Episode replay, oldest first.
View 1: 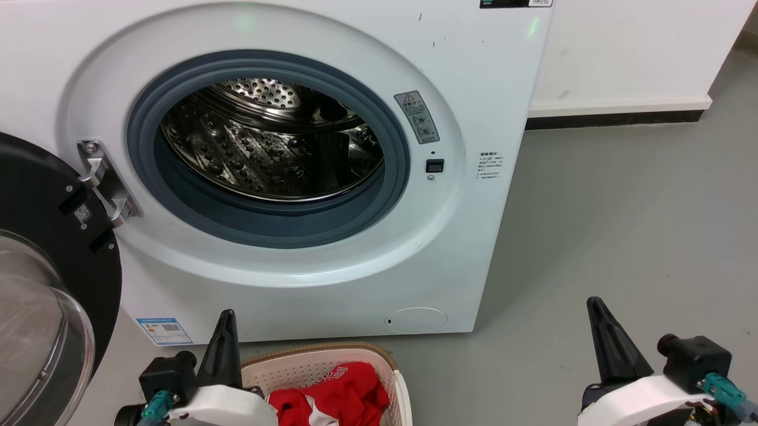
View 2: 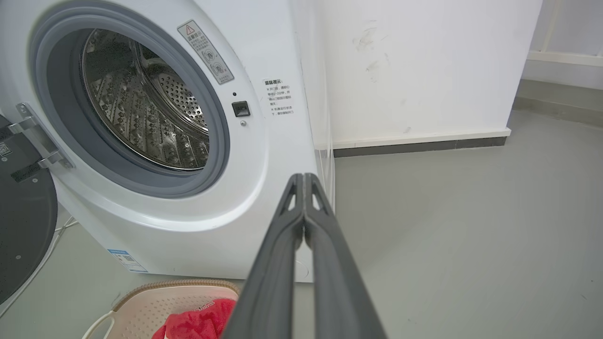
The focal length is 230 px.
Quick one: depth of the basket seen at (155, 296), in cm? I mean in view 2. 51.2 centimeters
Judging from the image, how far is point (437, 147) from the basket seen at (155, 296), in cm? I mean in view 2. 107.2 centimeters
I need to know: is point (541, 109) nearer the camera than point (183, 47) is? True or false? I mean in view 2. false
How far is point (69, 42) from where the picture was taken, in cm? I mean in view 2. 34.8 centimeters
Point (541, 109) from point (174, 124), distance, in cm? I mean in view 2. 160.3 centimeters
